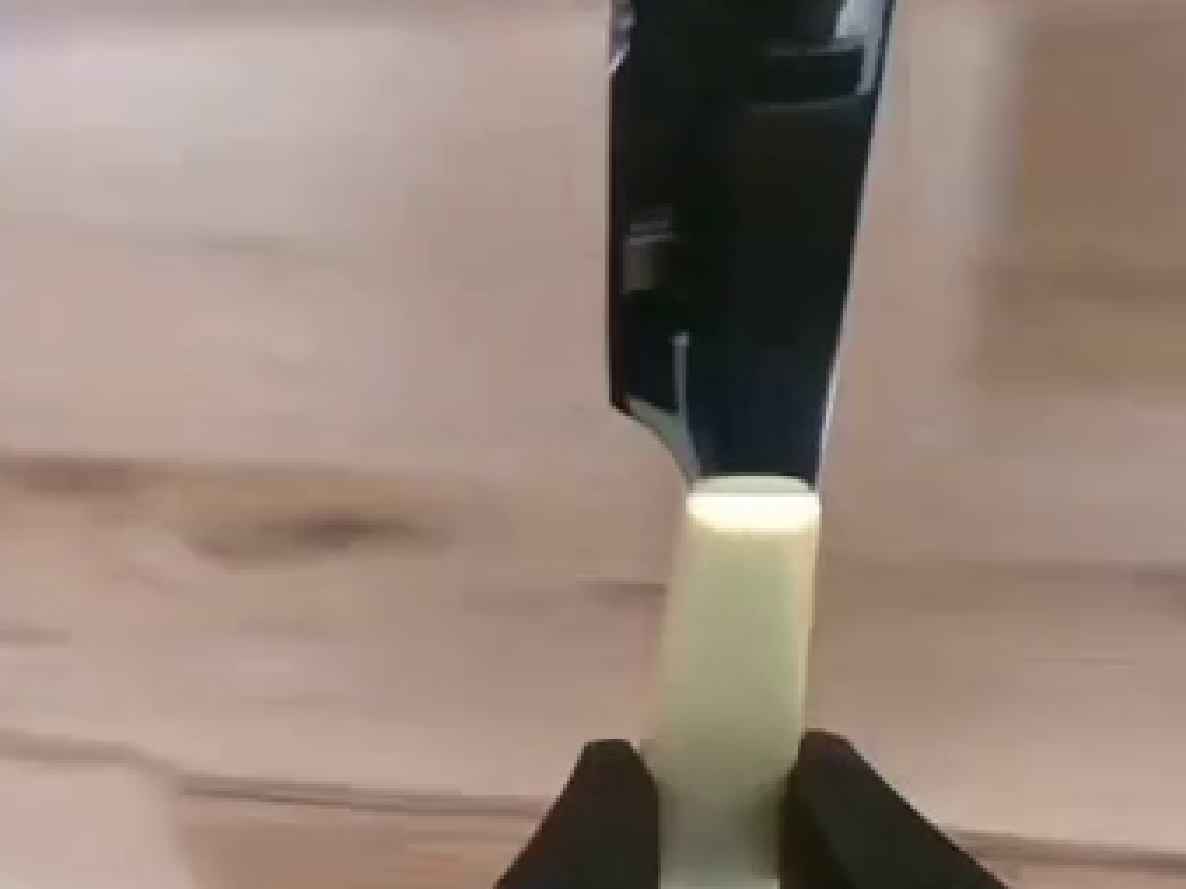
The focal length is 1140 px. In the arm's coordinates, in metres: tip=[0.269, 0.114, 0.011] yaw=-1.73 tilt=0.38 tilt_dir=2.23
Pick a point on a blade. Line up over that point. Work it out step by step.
Blade: pixel (732, 197)
Spot straight below the gripper: (736, 647)
Error right in the image ≈ -0.002 m
Error up in the image ≈ 0.053 m
Image right, in the arm's axes = (cos(yaw), sin(yaw)) = (cos(-1.73), sin(-1.73)) = (-0.159, -0.987)
Image up, in the arm's axes = (-sin(yaw), cos(yaw)) = (0.987, -0.159)
Move = error right × image right + error up × image up = -0.002 × (-0.159, -0.987) + 0.053 × (0.987, -0.159) = (0.053, -0.006) m
Target = tip + move = (0.269, 0.114) + (0.053, -0.006) = (0.322, 0.108) m
Distance to move = √(0.053² + (-0.006)²) = 0.053 m
Lined up to begin with (within 0.02 m)? 0.053 ≥ 0.02, so no
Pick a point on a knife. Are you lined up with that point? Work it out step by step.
Knife: pixel (732, 621)
Spot straight below the gripper: (736, 647)
Error right in the image ≈ 0.002 m
Error up in the image ≈ 0.023 m
Image right, in the arm's axes = (cos(yaw), sin(yaw)) = (cos(-1.73), sin(-1.73)) = (-0.159, -0.987)
Image up, in the arm's axes = (-sin(yaw), cos(yaw)) = (0.987, -0.159)
Move = error right × image right + error up × image up = 0.002 × (-0.159, -0.987) + 0.023 × (0.987, -0.159) = (0.022, -0.006) m
Target = tip + move = (0.269, 0.114) + (0.022, -0.006) = (0.291, 0.108) m
Distance to move = √(0.022² + (-0.006)²) = 0.023 m
Lined up (within 0.02 m)? 0.023 ≥ 0.02, so no
